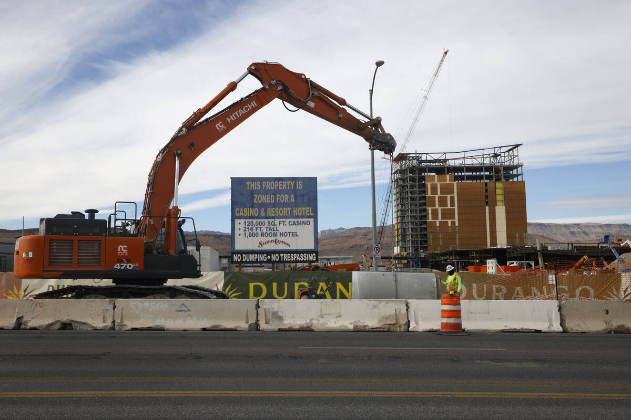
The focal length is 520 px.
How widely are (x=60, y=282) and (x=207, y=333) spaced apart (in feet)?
47.2

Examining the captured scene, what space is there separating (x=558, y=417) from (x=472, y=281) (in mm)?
21096

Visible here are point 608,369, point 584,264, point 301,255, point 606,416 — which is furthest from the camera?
point 584,264

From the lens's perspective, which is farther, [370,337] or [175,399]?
[370,337]

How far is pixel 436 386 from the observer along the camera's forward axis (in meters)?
7.05

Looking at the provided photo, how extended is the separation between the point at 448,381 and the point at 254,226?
24.7 m

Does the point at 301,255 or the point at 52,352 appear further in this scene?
the point at 301,255

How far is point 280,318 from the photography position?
14.0 metres

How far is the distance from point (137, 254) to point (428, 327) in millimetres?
8440

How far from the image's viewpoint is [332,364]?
8.66 metres

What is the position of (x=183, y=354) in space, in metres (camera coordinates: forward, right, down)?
(9.58, -2.43, 2.66)

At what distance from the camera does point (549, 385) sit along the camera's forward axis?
7.22 m

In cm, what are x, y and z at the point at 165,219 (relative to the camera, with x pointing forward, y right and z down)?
(1584, -454, 28)

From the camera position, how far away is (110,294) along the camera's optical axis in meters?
16.2

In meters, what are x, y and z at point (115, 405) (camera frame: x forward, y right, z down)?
(6.02, -2.30, 2.25)

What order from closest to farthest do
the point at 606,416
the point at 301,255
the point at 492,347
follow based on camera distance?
the point at 606,416 < the point at 492,347 < the point at 301,255

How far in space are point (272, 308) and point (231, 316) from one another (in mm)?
1131

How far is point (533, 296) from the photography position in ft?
77.3

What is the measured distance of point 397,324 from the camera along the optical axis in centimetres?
1409

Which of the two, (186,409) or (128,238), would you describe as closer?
(186,409)

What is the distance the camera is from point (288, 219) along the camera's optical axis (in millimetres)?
31312

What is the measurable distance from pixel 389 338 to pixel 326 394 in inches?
233

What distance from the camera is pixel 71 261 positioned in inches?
575
